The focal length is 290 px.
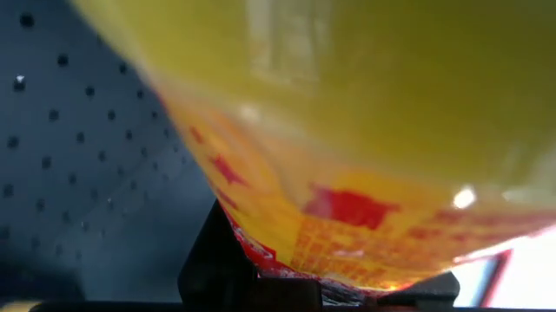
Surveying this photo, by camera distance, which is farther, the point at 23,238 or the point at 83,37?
the point at 23,238

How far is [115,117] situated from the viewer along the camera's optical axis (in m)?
0.198

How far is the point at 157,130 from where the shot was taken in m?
0.237

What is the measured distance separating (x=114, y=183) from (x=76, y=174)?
0.034 m

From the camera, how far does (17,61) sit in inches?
5.46

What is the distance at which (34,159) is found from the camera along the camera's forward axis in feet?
0.563

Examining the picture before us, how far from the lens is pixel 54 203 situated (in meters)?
0.200

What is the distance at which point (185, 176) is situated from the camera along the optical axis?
30.6cm

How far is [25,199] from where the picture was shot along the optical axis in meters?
0.182

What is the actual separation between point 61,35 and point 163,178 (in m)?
0.157

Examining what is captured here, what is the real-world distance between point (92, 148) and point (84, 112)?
31 millimetres

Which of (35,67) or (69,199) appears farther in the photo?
(69,199)

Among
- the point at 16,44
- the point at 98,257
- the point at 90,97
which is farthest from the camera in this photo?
the point at 98,257

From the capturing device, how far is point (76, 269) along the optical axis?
0.830ft

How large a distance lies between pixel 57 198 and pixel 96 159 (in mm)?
37

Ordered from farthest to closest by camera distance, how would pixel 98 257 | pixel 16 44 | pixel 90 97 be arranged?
pixel 98 257 > pixel 90 97 > pixel 16 44

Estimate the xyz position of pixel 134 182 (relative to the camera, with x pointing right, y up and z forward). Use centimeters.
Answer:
(-12.7, -2.0, 25.1)

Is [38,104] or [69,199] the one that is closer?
[38,104]

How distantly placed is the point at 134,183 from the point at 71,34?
0.446 ft

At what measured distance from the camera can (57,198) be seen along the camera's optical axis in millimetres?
200

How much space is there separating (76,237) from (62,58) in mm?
154

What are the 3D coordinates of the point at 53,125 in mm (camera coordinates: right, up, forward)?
(-134, 21, 169)

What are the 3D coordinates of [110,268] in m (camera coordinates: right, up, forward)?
(-0.171, -0.112, 0.289)
